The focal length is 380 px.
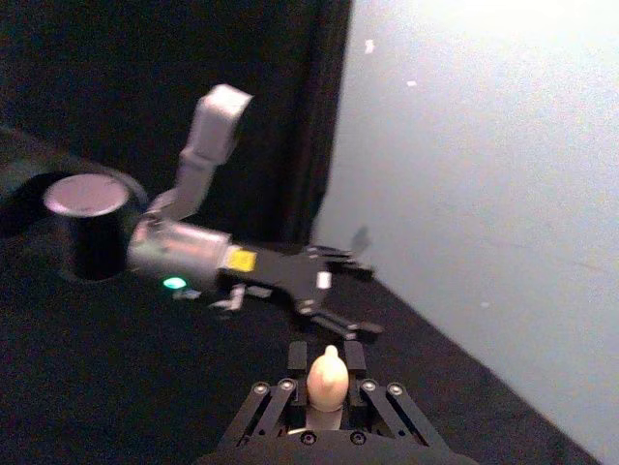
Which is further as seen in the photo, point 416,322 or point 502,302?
point 416,322

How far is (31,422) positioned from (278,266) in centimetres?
24.1

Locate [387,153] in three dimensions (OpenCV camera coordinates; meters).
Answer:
(0.157, -0.157, 0.753)

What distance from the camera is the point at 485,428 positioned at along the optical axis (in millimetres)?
393

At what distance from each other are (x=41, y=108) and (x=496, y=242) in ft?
2.853

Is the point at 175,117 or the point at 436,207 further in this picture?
the point at 175,117

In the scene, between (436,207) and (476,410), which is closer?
(476,410)

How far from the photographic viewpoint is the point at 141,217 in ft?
1.083

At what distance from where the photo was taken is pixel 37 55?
0.731 metres

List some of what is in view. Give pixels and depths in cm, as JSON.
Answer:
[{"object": "knob", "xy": [328, 376], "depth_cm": 13.7}]

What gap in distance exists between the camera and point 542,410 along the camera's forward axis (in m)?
0.442

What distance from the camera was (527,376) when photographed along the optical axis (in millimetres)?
462

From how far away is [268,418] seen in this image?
0.114 m

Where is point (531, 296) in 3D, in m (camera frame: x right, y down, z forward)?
(0.274, 0.079, 0.463)

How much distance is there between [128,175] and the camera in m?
0.857

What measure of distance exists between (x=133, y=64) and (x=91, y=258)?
0.635 meters

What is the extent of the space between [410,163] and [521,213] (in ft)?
0.803

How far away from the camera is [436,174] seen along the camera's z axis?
2.044 ft
